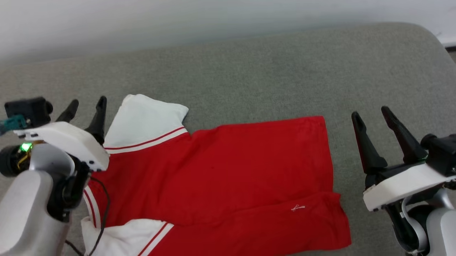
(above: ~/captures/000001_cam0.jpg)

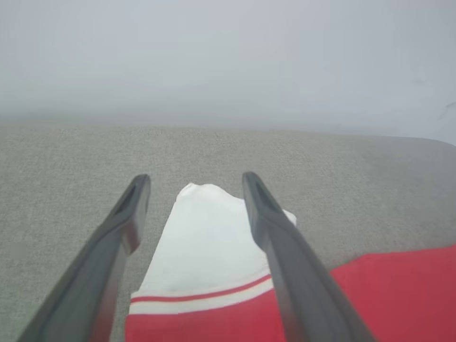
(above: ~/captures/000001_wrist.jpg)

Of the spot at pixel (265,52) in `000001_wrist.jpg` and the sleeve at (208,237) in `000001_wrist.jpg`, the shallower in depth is the sleeve at (208,237) in `000001_wrist.jpg`.
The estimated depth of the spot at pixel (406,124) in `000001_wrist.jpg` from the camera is 71.7 centimetres.
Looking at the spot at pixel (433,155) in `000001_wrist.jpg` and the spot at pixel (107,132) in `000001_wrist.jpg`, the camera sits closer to the spot at pixel (107,132) in `000001_wrist.jpg`.
